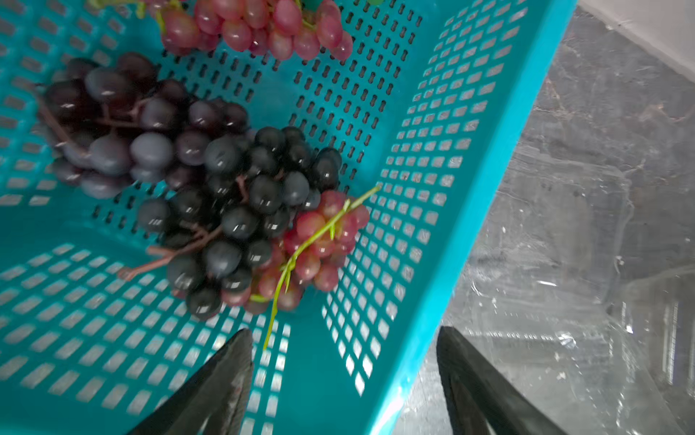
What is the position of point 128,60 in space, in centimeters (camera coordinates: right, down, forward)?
(-11.3, -7.1, 12.5)

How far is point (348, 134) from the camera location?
0.21 m

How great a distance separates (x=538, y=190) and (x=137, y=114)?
336 mm

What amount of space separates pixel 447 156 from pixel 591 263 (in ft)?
0.88

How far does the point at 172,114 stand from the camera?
0.13 metres

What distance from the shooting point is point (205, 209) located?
14.3 cm

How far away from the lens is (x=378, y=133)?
20.9 cm

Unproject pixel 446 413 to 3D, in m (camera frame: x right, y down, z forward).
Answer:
(0.104, 0.200, 0.253)

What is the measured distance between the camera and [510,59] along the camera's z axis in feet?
0.42

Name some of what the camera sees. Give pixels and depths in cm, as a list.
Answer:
- teal basket (433, 210): 13.6 cm
- grapes (241, 226): 12.8 cm

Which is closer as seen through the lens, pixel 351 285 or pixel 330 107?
pixel 351 285

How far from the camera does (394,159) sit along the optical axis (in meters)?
0.19

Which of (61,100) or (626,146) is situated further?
(626,146)

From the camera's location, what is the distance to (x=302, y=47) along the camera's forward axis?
0.551 ft

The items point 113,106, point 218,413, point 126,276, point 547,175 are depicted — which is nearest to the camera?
point 218,413

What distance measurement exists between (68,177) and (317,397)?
187mm

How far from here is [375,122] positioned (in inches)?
8.32

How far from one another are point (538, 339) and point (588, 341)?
0.07m
